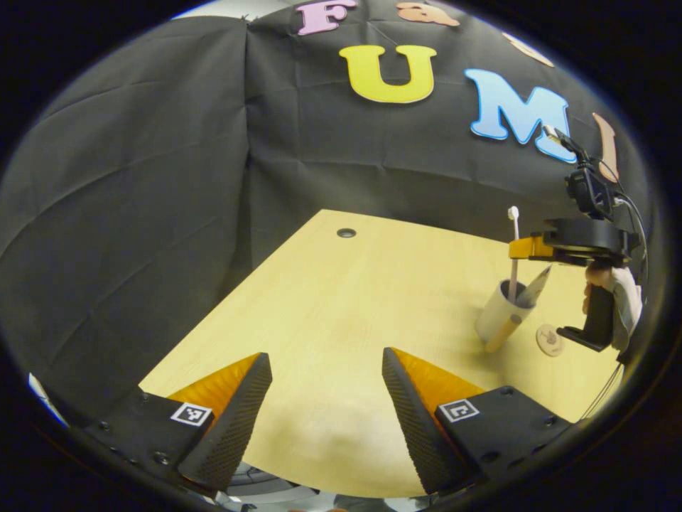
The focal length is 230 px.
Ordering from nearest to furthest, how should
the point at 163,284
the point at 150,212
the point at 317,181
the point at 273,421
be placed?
the point at 273,421 < the point at 150,212 < the point at 163,284 < the point at 317,181

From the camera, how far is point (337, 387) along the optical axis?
270mm

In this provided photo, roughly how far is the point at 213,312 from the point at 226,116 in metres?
0.865

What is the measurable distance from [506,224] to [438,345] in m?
0.610

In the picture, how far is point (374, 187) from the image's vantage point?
0.794 metres

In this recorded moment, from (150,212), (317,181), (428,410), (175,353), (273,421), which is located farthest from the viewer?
(317,181)

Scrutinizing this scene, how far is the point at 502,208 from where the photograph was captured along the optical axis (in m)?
0.623

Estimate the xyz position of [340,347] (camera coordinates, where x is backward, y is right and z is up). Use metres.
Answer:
(-0.335, 0.001, -0.166)

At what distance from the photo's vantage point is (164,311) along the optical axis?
61.4 cm

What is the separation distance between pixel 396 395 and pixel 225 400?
0.308 ft

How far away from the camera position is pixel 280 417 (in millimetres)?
221

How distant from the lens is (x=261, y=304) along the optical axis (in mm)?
412

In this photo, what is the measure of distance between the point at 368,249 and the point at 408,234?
0.177 meters

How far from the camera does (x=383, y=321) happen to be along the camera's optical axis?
38.5cm

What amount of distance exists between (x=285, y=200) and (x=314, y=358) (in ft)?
2.660

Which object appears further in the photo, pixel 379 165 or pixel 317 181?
pixel 317 181

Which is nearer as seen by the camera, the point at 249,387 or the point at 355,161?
the point at 249,387

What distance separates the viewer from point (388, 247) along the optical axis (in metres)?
0.611

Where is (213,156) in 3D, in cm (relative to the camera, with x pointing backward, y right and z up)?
(-69.5, -48.6, 44.2)

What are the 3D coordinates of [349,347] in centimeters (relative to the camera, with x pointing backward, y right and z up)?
(-33.5, 1.6, -16.6)

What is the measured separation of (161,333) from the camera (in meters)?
0.598

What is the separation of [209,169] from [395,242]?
2.411ft

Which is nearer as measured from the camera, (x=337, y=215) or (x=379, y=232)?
(x=379, y=232)
